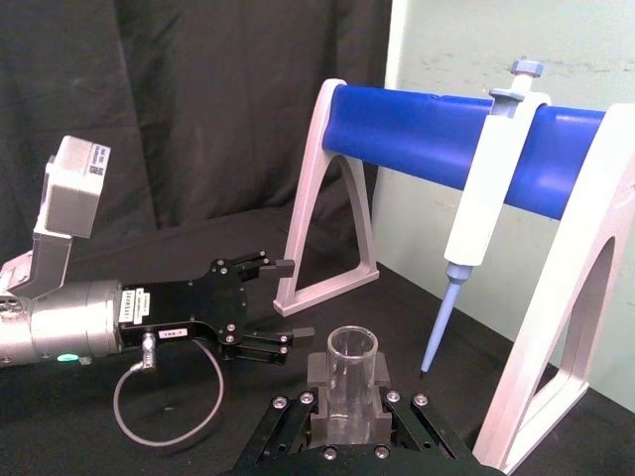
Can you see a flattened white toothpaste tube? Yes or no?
No
Locate a tube with one point.
(352, 369)
